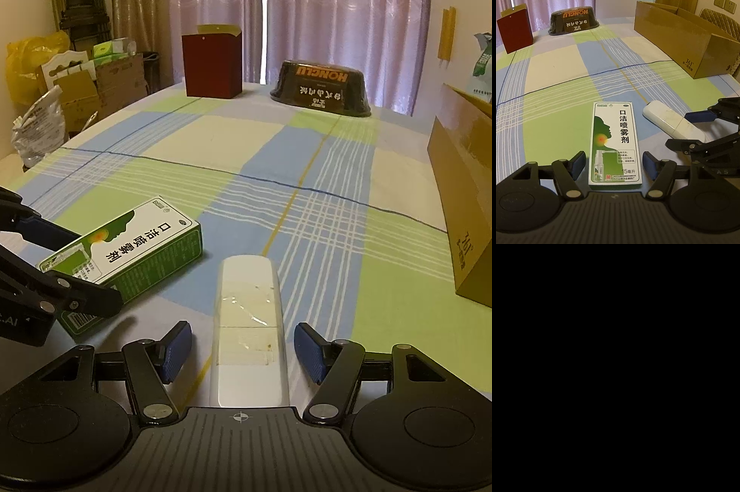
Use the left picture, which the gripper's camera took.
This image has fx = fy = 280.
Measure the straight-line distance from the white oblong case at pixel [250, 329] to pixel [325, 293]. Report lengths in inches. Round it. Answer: approximately 3 in
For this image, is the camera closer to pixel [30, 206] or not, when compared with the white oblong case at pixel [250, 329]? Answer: no
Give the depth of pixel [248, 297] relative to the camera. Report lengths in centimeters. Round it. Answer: approximately 15 cm
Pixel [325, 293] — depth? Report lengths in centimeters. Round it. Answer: approximately 19 cm
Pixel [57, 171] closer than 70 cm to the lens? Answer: yes
